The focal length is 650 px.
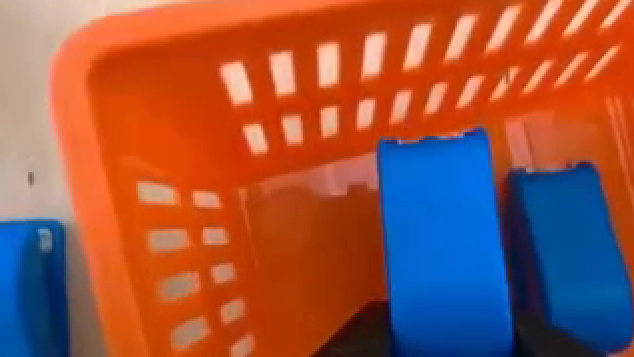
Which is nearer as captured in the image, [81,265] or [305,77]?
[305,77]

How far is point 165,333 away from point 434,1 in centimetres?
5.7

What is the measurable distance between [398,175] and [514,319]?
1.10 inches

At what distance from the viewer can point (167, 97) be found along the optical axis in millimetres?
95

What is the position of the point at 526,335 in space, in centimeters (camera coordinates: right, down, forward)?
(2.9, 2.2, 8.7)

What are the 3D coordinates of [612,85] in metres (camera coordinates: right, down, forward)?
(0.063, -0.020, 0.134)

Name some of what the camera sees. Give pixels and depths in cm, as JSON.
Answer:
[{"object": "small blue stapler", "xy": [442, 255], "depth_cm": 9.0}]

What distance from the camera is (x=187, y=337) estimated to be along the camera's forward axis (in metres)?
0.100

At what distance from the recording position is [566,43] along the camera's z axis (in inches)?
4.32

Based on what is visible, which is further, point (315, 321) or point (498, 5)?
point (315, 321)

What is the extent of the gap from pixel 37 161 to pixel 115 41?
0.216ft

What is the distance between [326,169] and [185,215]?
0.040 meters

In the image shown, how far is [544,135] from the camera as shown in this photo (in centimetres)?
13.9

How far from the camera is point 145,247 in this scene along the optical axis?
8.8cm

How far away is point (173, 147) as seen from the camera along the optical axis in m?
0.104

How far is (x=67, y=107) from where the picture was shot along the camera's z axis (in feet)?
0.269

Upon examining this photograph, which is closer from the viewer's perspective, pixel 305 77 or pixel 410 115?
pixel 305 77

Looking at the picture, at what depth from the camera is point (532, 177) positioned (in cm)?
12.2
